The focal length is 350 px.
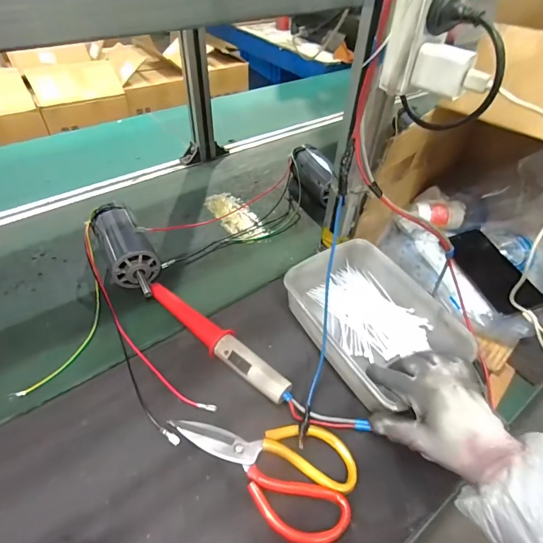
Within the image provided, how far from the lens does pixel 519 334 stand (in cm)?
48.5

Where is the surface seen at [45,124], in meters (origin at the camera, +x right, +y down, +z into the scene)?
(-0.645, -0.419, 1.000)

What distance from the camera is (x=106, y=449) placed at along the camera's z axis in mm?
387

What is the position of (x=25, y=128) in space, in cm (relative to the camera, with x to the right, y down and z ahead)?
(-69.4, -40.3, 98.5)

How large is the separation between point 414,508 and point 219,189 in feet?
2.041

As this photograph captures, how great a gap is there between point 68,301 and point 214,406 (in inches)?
11.28

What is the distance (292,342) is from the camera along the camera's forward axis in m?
0.485

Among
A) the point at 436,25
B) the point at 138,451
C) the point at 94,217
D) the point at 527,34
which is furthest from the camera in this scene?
the point at 94,217

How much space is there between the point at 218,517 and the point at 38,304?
398mm

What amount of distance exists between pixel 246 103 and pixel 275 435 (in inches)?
42.91

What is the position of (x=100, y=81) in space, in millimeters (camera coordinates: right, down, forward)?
(-525, -581, 1071)

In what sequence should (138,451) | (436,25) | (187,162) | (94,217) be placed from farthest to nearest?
(187,162) > (94,217) > (138,451) > (436,25)

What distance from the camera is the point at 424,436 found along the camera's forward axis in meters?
0.327

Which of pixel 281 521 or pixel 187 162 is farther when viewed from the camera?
pixel 187 162

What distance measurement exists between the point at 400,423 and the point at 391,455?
0.058 meters

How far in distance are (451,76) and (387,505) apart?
41.8 centimetres

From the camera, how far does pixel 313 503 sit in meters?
0.362

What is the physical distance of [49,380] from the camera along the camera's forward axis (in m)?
0.442

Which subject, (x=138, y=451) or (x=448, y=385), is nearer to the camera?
(x=448, y=385)

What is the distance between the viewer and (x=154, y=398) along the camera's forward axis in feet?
1.373

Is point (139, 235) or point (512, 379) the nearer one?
point (512, 379)

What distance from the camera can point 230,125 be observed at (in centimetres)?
120.4

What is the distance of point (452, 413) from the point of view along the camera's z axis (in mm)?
315
